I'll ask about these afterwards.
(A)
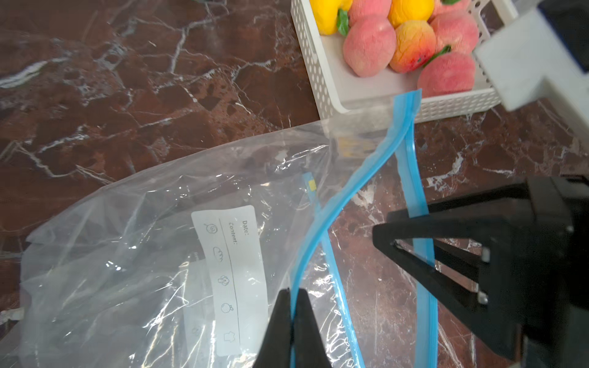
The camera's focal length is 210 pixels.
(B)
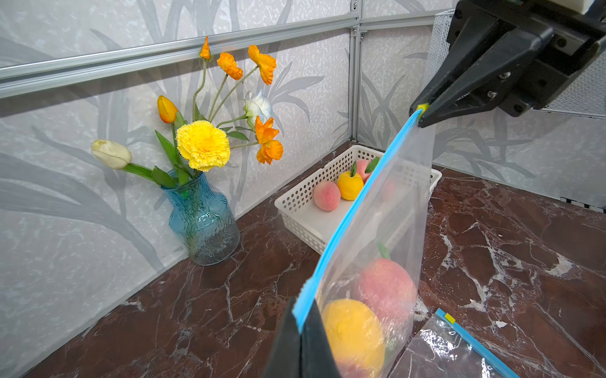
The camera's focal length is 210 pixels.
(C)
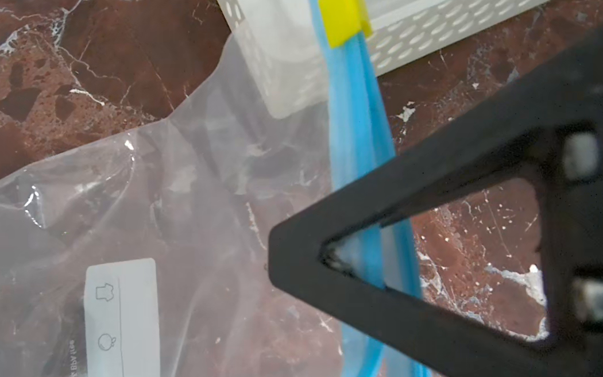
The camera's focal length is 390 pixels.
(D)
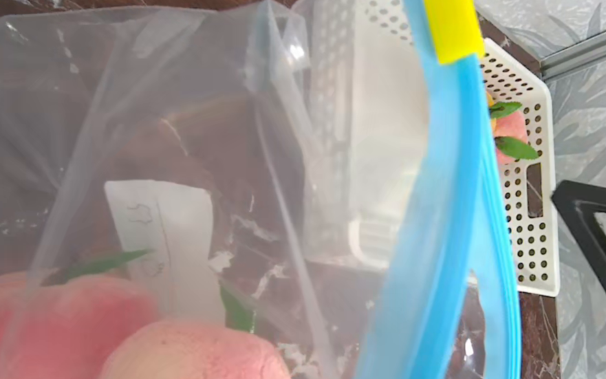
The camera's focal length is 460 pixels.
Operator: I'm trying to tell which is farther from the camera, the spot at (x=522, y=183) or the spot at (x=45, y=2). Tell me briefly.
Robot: The spot at (x=522, y=183), by depth.
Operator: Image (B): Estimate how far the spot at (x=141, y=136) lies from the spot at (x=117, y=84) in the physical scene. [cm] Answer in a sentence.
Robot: I get 8.6 centimeters.
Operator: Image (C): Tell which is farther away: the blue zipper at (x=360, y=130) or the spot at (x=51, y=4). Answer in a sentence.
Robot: That would be the spot at (x=51, y=4).
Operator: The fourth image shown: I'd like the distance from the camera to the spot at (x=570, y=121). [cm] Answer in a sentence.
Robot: It's about 78.6 centimeters away.
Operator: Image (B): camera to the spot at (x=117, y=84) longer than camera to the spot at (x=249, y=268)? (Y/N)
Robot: N
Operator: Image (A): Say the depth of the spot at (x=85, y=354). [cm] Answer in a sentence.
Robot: It's about 21.2 centimeters away.
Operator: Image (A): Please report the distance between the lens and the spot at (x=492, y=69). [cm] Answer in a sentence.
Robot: I'd say 9.2 centimeters.
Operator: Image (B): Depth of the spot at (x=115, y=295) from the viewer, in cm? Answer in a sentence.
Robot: I'd say 45.4 centimeters.
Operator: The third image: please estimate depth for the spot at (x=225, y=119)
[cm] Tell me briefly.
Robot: About 26.6 centimeters.
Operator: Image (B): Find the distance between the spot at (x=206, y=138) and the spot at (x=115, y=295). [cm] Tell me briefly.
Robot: Somewhere around 40.8 centimeters.
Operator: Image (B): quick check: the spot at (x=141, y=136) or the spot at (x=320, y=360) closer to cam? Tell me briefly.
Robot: The spot at (x=320, y=360).
